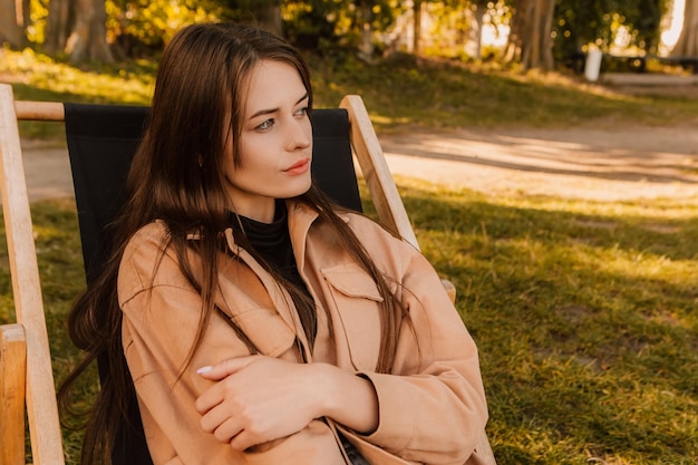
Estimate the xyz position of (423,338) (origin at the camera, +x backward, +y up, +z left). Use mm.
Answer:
(-2033, -257, -180)

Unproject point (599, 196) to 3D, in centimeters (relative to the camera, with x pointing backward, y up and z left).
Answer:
(-709, 30, -212)

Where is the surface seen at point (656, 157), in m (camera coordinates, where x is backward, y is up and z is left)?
(-9.36, 0.83, -3.43)

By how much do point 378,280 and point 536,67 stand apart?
50.3 feet

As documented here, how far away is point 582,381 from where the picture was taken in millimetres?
3312

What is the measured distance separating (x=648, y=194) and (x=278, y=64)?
19.4 feet

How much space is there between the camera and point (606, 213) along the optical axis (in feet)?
19.6

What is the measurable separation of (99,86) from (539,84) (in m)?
8.04

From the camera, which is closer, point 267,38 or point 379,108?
point 267,38

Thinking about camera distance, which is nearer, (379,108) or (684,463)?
(684,463)

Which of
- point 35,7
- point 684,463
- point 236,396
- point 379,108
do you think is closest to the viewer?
point 236,396

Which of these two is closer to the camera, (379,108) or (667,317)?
(667,317)

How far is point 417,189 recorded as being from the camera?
662 cm

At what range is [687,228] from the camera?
18.4 ft

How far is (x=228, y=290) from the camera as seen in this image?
1849 mm

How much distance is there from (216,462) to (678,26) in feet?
89.3

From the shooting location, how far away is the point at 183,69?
1.91 m

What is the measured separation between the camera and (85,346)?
2172 mm

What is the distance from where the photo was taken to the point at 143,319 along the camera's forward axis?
182 cm

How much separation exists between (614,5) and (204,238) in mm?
17938

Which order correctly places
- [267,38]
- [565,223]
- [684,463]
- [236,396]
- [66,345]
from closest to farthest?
1. [236,396]
2. [267,38]
3. [684,463]
4. [66,345]
5. [565,223]

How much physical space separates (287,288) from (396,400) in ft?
1.21

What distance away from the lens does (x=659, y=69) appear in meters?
19.0
